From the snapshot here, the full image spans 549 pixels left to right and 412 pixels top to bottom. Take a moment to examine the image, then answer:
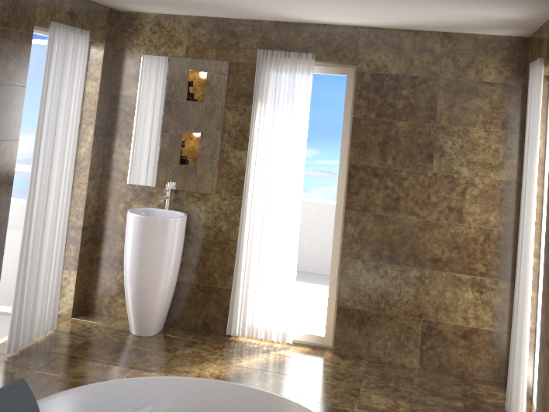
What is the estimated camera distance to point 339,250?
17.9 ft

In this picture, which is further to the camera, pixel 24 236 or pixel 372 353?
pixel 372 353

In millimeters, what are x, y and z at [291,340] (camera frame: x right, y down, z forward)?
(131, 986, 5520)

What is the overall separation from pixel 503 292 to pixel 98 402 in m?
2.85

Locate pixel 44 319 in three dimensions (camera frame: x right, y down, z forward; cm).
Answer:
(-165, 78, 521)

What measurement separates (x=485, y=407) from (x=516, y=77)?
2.24 metres

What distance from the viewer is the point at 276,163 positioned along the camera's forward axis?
536 centimetres

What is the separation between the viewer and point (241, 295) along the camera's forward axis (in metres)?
5.53

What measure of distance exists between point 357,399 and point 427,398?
50 cm

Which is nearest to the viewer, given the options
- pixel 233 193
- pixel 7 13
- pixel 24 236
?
pixel 7 13

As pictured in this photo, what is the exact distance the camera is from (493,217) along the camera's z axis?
5055mm

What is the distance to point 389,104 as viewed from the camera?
5.13 m

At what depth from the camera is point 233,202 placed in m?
5.51

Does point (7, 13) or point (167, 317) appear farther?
point (167, 317)

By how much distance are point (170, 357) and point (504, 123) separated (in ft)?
9.59

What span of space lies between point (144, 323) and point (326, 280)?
2.81 meters

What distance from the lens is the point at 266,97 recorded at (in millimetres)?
5307

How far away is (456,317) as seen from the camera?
521 centimetres

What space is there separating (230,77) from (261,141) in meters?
0.58

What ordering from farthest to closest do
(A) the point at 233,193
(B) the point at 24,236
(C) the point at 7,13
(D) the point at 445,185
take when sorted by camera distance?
(A) the point at 233,193
(D) the point at 445,185
(B) the point at 24,236
(C) the point at 7,13

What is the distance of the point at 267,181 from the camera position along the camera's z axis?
5402 millimetres

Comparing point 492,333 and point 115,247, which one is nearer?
point 492,333

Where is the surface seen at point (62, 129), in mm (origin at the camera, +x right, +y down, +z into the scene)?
(-1560, -560, 4977)
